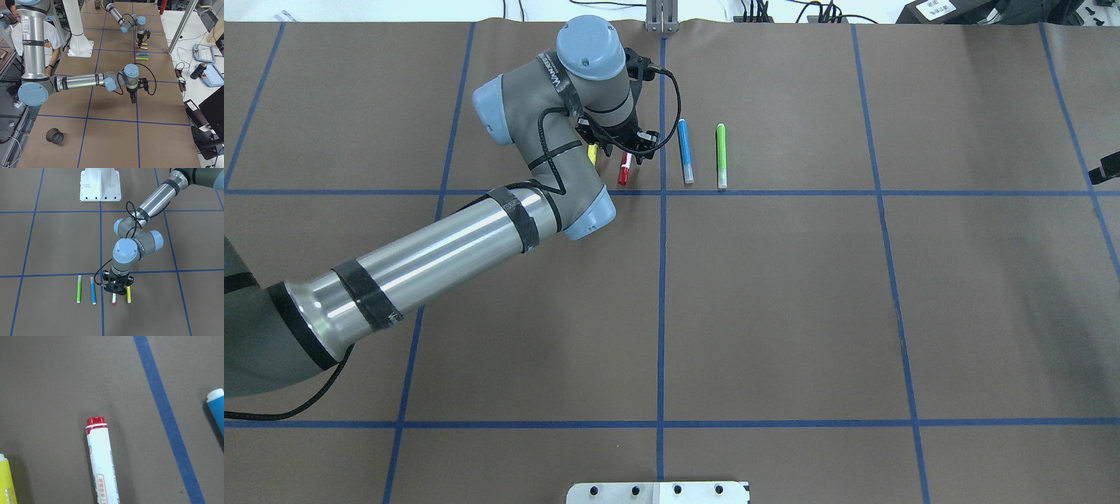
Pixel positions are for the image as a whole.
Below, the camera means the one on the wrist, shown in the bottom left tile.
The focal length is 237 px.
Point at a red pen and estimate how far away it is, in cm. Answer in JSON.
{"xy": [104, 497], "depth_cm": 15.7}
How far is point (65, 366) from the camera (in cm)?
18.3
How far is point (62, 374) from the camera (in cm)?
18.2
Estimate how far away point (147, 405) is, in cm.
18.0
